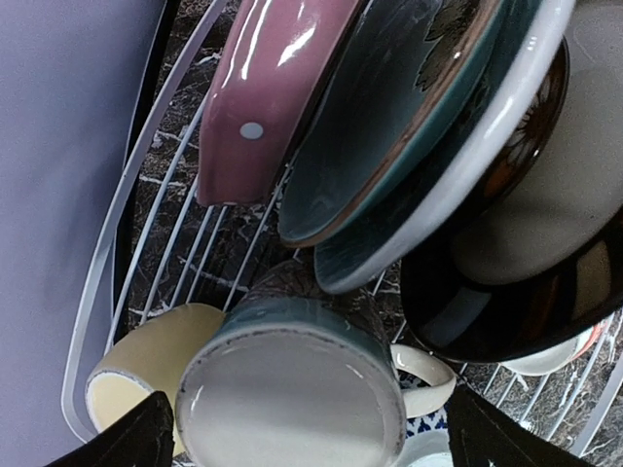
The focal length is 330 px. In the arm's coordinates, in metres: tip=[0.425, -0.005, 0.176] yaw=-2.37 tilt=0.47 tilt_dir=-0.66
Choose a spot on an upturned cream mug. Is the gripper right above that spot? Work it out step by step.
Upturned cream mug: pixel (292, 400)
Going straight down, the gripper lands at: (311, 411)
Gap right in the picture ≈ -0.005 m
Gap up in the picture ≈ 0.006 m
Picture right, in the arm's axes = (cos(yaw), sin(yaw)) = (cos(-2.37), sin(-2.37)) = (-0.717, -0.697)
Picture up, in the arm's axes = (-sin(yaw), cos(yaw)) = (0.697, -0.717)
Move = gap right × picture right + gap up × picture up = -0.005 × (-0.717, -0.697) + 0.006 × (0.697, -0.717) = (0.008, -0.001) m
Target = tip + move = (0.425, -0.005) + (0.008, -0.001) = (0.433, -0.006) m
Distance to move = √(0.008² + (-0.001)²) = 0.008 m
Lined up (within 0.02 m)? 0.008 < 0.02, so yes
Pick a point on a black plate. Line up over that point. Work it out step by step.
Black plate: pixel (519, 286)
Going straight down, the gripper lands at: (311, 411)
Gap right in the picture ≈ 0.067 m
Gap up in the picture ≈ 0.036 m
Picture right, in the arm's axes = (cos(yaw), sin(yaw)) = (cos(-2.37), sin(-2.37)) = (-0.717, -0.697)
Picture up, in the arm's axes = (-sin(yaw), cos(yaw)) = (0.697, -0.717)
Move = gap right × picture right + gap up × picture up = 0.067 × (-0.717, -0.697) + 0.036 × (0.697, -0.717) = (-0.023, -0.073) m
Target = tip + move = (0.425, -0.005) + (-0.023, -0.073) = (0.402, -0.078) m
Distance to move = √((-0.023)² + (-0.073)²) = 0.077 m
Lined up already (within 0.02 m)? 0.077 ≥ 0.02, so no
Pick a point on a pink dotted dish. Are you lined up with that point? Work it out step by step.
Pink dotted dish: pixel (263, 97)
Going straight down, the gripper lands at: (311, 411)
Gap right in the picture ≈ -0.010 m
Gap up in the picture ≈ 0.091 m
Picture right, in the arm's axes = (cos(yaw), sin(yaw)) = (cos(-2.37), sin(-2.37)) = (-0.717, -0.697)
Picture up, in the arm's axes = (-sin(yaw), cos(yaw)) = (0.697, -0.717)
Move = gap right × picture right + gap up × picture up = -0.010 × (-0.717, -0.697) + 0.091 × (0.697, -0.717) = (0.071, -0.058) m
Target = tip + move = (0.425, -0.005) + (0.071, -0.058) = (0.496, -0.063) m
Distance to move = √(0.071² + (-0.058)²) = 0.092 m
Lined up (within 0.02 m)? 0.092 ≥ 0.02, so no
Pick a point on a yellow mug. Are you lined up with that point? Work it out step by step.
Yellow mug: pixel (146, 365)
Going straight down, the gripper lands at: (311, 411)
Gap right in the picture ≈ -0.083 m
Gap up in the picture ≈ -0.006 m (as if seen from straight overhead; perspective puts the point's pixel above the landing spot)
Picture right, in the arm's axes = (cos(yaw), sin(yaw)) = (cos(-2.37), sin(-2.37)) = (-0.717, -0.697)
Picture up, in the arm's axes = (-sin(yaw), cos(yaw)) = (0.697, -0.717)
Move = gap right × picture right + gap up × picture up = -0.083 × (-0.717, -0.697) + (-0.006) × (0.697, -0.717) = (0.055, 0.062) m
Target = tip + move = (0.425, -0.005) + (0.055, 0.062) = (0.480, 0.057) m
Distance to move = √(0.055² + 0.062²) = 0.083 m
Lined up (within 0.02 m)? 0.083 ≥ 0.02, so no
